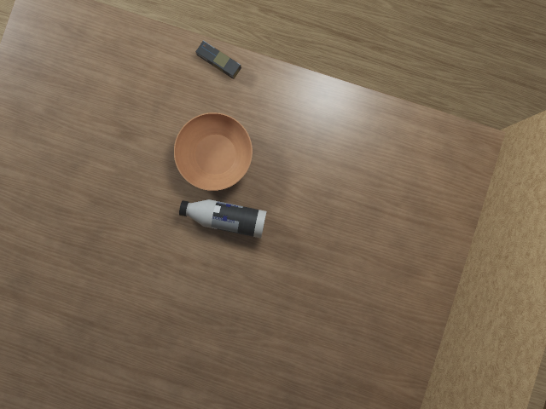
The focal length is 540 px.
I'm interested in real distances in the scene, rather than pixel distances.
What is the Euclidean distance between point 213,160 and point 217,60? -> around 19.6 cm
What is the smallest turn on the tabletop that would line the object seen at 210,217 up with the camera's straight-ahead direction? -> around 75 degrees
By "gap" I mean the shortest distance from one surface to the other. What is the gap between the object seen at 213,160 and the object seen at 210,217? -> around 2.0 cm
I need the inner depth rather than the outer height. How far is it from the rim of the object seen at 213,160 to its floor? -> around 4.2 cm
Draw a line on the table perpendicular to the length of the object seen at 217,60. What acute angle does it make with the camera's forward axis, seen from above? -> around 33 degrees
